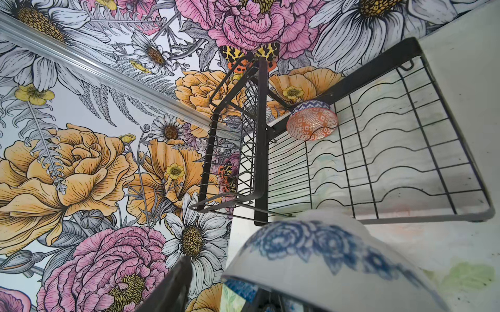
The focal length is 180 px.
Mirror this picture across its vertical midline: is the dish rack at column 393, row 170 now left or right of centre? left
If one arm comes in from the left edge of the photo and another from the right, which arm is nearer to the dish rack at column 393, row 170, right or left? right
